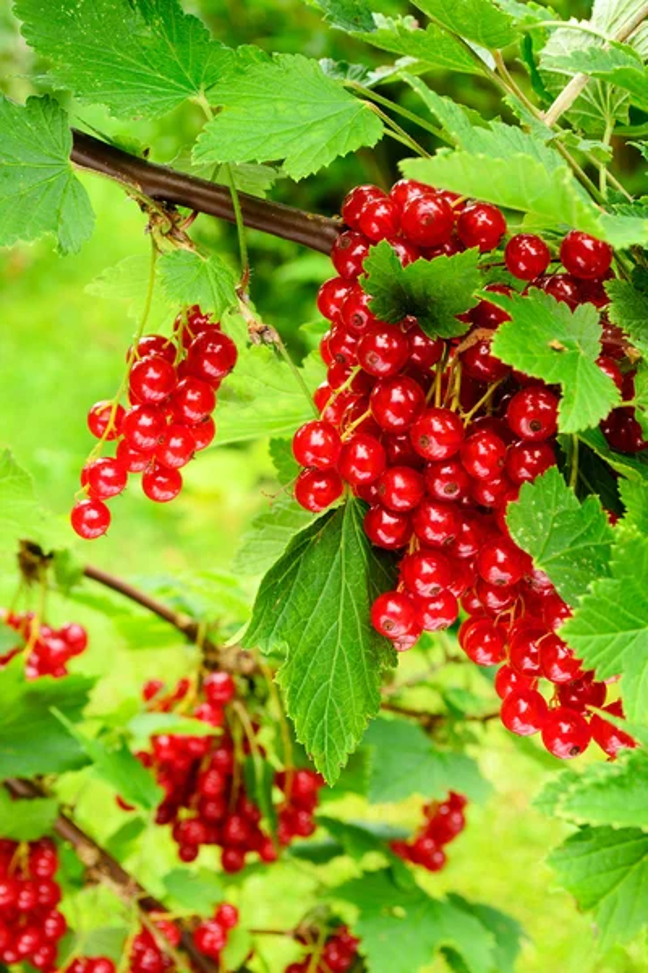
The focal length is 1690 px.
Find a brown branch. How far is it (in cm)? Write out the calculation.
Position in the image: (204, 193)
Edges: (72, 151), (334, 239)
Span in the image = √((334 - 72)² + (239 - 151)²) = 276 px
Actual span ≈ 5.5 cm
Depth = focal length · actual span / span in the image = 1690 · 5.5 / 276 = 33.7 cm
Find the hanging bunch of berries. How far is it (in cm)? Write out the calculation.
Position in the image: (454, 443)
Edges: (410, 180), (507, 725)
Span in the image = √((507 - 410)² + (725 - 180)²) = 554 px
Actual span ≈ 10.3 cm
Depth = focal length · actual span / span in the image = 1690 · 10.3 / 554 = 31.4 cm
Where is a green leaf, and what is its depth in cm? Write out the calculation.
Position in the image: (324, 633)
Edges: (328, 513), (331, 782)
Span in the image = √((331 - 328)² + (782 - 513)²) = 269 px
Actual span ≈ 5.2 cm
Depth = focal length · actual span / span in the image = 1690 · 5.2 / 269 = 32.7 cm
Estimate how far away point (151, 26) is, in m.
0.325
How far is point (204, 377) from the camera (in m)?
0.341
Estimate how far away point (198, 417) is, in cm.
33.7
